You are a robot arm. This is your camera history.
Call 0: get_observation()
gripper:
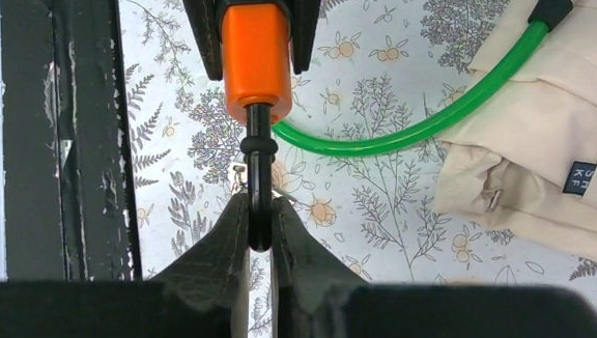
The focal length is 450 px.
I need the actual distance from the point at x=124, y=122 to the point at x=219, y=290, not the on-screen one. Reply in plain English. The distance separating the point at x=124, y=122 and the point at x=219, y=290 is roughly 0.345 meters.
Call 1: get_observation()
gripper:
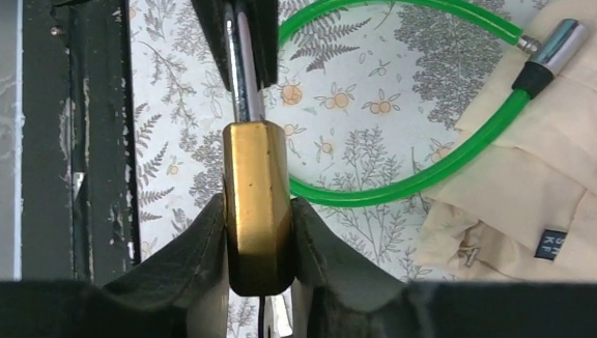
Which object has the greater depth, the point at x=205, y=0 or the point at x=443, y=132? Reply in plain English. Of the two, the point at x=205, y=0 and the point at x=443, y=132, the farther is the point at x=443, y=132.
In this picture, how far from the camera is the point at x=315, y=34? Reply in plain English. The point at x=315, y=34 is at a depth of 0.399 meters.
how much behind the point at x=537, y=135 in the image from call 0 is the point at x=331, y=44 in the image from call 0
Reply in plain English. The depth gap between the point at x=537, y=135 in the image from call 0 and the farther point at x=331, y=44 in the image from call 0 is 0.077 meters.
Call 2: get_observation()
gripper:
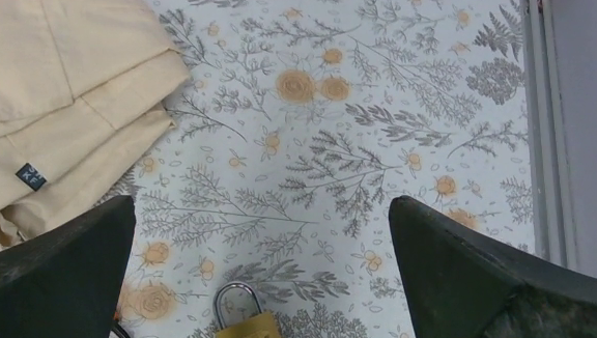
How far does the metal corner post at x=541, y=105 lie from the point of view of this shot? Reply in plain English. Relative to the camera, the metal corner post at x=541, y=105 sits at a depth of 0.495 meters.
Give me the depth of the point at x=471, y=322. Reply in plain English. The camera sees the point at x=471, y=322 at a depth of 0.096 meters.
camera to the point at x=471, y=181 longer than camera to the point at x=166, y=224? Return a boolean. True
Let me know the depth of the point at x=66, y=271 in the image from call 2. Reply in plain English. Seen from the camera, the point at x=66, y=271 in the image from call 2 lies at a depth of 0.096 meters.
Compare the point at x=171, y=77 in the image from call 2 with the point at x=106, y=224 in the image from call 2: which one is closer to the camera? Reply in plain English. Between the point at x=106, y=224 in the image from call 2 and the point at x=171, y=77 in the image from call 2, the nearer to the camera turns out to be the point at x=106, y=224 in the image from call 2.
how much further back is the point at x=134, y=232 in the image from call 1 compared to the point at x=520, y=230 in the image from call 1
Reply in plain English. The camera's distance to the point at x=134, y=232 in the image from call 1 is greater than its distance to the point at x=520, y=230 in the image from call 1 by 0.095 meters.
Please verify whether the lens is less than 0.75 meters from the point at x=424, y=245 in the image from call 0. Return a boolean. True
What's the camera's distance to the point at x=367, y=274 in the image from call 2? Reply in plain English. The distance from the camera to the point at x=367, y=274 in the image from call 2 is 0.399 meters.
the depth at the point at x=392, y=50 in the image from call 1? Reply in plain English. The point at x=392, y=50 in the image from call 1 has a depth from the camera of 0.384 meters.
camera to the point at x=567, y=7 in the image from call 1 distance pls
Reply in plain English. From where the picture was taken, the point at x=567, y=7 in the image from call 1 is about 0.330 meters away.
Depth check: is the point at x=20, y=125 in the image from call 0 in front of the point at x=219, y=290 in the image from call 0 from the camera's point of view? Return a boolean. False
